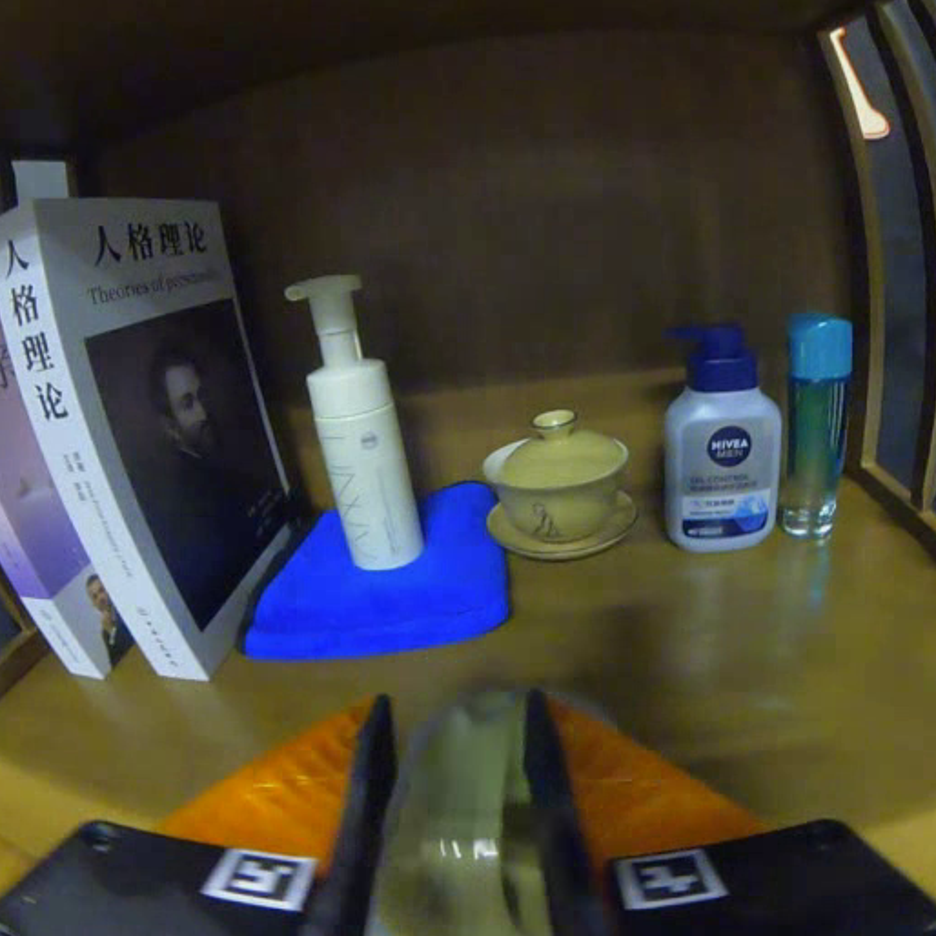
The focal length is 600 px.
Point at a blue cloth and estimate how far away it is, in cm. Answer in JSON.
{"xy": [339, 610], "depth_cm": 28.0}
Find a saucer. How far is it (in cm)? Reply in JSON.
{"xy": [614, 529], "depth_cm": 32.8}
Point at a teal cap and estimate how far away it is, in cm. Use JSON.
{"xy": [816, 332], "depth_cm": 25.5}
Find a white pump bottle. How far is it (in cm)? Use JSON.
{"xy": [356, 423], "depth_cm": 29.7}
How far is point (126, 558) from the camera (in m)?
0.234
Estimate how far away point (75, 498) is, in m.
0.222
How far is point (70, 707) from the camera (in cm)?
24.3
